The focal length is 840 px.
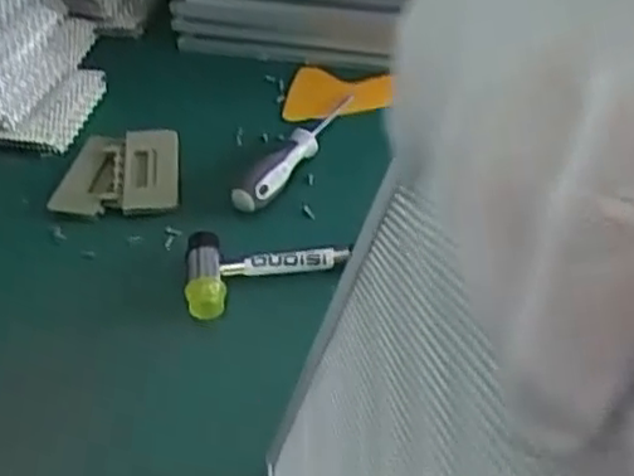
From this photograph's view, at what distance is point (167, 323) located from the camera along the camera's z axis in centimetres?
60.0

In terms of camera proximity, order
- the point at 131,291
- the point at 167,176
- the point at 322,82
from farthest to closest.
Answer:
1. the point at 322,82
2. the point at 167,176
3. the point at 131,291

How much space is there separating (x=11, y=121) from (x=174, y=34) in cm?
18.2

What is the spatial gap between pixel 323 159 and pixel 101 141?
18.1cm

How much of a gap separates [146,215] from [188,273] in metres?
0.076

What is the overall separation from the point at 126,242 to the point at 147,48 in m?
0.265

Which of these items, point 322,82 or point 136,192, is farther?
point 322,82

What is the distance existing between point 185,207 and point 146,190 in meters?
0.033

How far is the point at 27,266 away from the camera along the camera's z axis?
61.1 centimetres

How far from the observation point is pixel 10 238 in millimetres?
625

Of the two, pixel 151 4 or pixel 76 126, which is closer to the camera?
pixel 76 126

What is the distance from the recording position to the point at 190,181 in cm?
65.9

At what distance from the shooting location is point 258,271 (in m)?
0.574

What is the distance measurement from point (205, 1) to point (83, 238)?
0.261 meters

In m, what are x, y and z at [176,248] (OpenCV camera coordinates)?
(-0.102, 0.008, 0.615)

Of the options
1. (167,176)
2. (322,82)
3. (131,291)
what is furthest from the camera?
(322,82)

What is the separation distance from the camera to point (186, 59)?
79.2cm

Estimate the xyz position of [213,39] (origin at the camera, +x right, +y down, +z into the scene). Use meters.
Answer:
(-0.095, -0.181, 0.772)

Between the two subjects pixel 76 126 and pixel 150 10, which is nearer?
pixel 76 126

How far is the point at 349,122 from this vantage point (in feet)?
2.231

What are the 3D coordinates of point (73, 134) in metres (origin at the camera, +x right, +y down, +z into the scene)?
(-0.201, -0.086, 0.698)

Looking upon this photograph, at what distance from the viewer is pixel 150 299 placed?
0.600 meters

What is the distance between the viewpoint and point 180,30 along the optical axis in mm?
782
